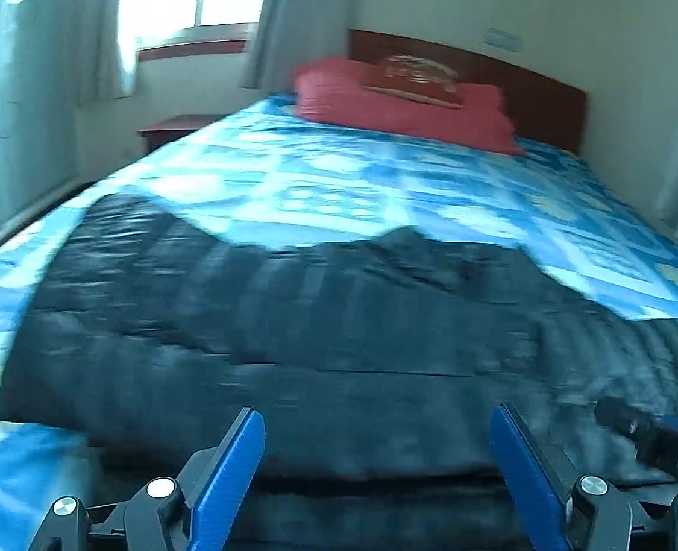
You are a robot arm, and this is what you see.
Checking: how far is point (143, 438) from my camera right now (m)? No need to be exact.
0.16m.
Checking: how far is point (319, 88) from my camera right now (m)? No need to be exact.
1.22m.
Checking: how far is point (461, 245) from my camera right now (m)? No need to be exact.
0.43m.
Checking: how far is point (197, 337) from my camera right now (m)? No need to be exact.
0.24m.
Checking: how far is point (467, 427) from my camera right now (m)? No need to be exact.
0.20m.
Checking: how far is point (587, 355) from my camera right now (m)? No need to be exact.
0.29m.
